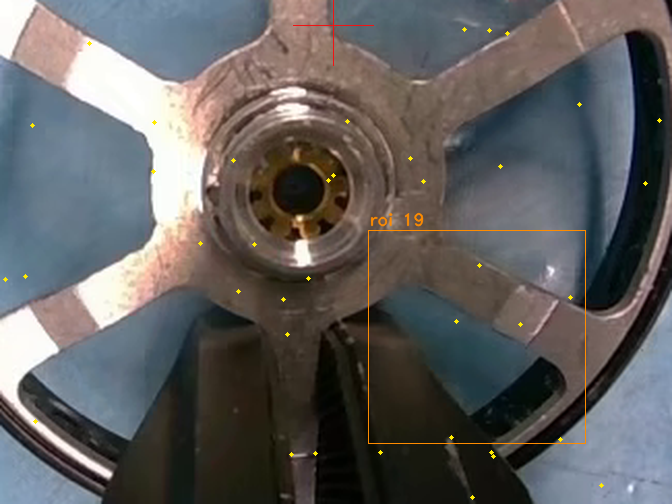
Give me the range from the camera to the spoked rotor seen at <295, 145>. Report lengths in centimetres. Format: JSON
{"value_cm": 8.7}
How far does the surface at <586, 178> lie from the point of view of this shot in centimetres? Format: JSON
{"value_cm": 11.2}
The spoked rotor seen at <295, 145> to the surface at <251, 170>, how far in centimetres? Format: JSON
{"value_cm": 0.5}
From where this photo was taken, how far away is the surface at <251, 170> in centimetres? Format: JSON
{"value_cm": 8.7}
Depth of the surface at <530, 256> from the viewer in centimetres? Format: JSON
{"value_cm": 11.1}
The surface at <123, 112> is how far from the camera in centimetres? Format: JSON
{"value_cm": 8.6}
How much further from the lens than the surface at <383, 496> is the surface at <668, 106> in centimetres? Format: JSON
{"value_cm": 2.7}
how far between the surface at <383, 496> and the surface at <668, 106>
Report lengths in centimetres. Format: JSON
{"value_cm": 5.5}
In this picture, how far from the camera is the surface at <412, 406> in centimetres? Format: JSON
{"value_cm": 7.8}
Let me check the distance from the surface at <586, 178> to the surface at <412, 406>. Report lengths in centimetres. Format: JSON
{"value_cm": 4.9}
